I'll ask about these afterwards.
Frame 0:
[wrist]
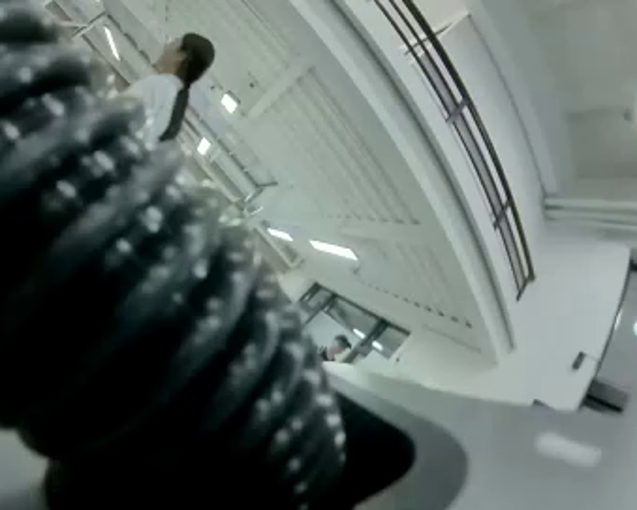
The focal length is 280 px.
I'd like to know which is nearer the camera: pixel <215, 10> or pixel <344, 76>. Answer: Pixel <344, 76>
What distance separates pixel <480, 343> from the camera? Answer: 3.32 m
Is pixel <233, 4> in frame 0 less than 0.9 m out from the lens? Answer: No
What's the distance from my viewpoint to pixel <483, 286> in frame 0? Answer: 2.77 m
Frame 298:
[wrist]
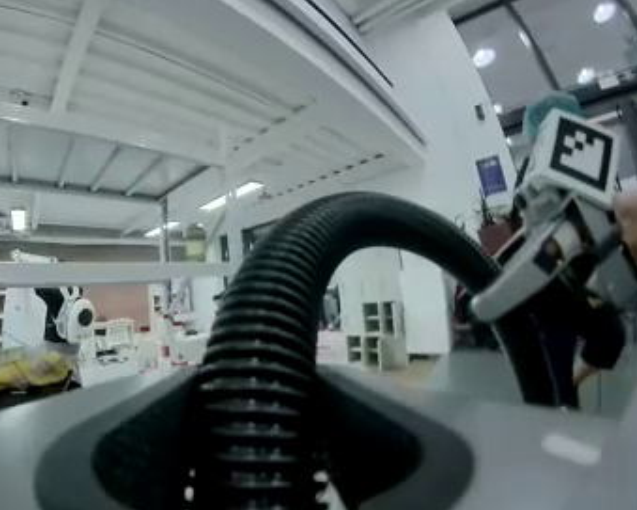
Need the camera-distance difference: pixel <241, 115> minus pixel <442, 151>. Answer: -1.16 m
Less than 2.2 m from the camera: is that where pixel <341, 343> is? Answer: No
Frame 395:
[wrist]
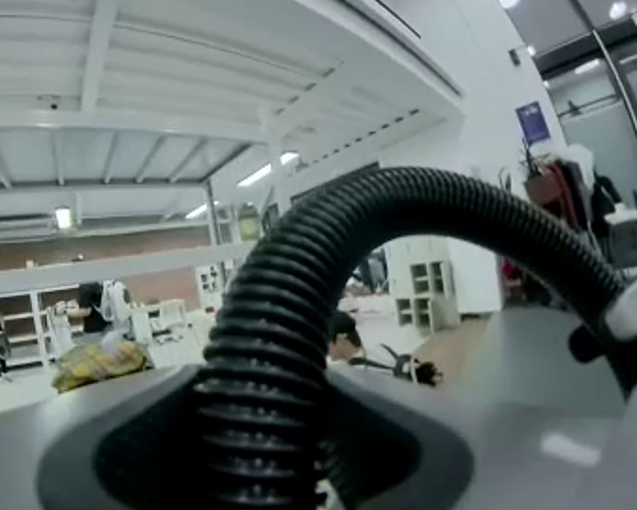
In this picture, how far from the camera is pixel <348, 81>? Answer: 2.36 m
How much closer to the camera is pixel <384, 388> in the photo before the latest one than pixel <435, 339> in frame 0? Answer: 3.90 m
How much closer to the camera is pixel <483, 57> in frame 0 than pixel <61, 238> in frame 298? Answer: 0.84 m
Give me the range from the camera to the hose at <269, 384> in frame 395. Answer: 0.09 m
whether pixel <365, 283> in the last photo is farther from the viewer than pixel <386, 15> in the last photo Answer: Yes
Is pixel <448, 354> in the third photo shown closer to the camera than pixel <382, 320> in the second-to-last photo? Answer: Yes
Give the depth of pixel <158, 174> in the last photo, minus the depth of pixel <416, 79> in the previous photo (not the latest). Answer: -2.41 m
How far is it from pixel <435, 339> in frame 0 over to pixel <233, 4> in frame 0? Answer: 4.68 m
